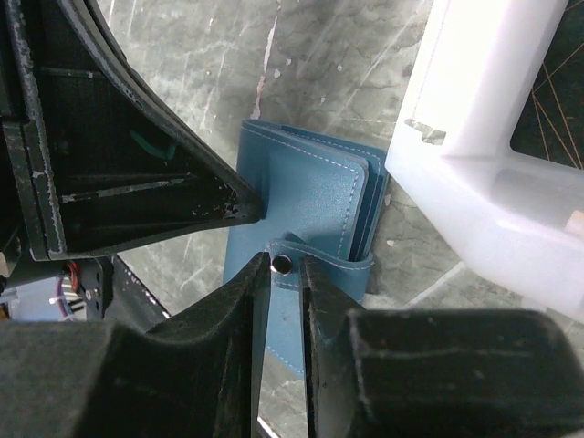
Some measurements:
(1) how far do I still have to push forward to be even with the card holder at (x=321, y=184)
Give it in meters. Just the number.
Solution: 0.018
(2) what sideways move puts the gripper in line with the card holder at (x=321, y=184), in meters?
Solution: right by 0.012
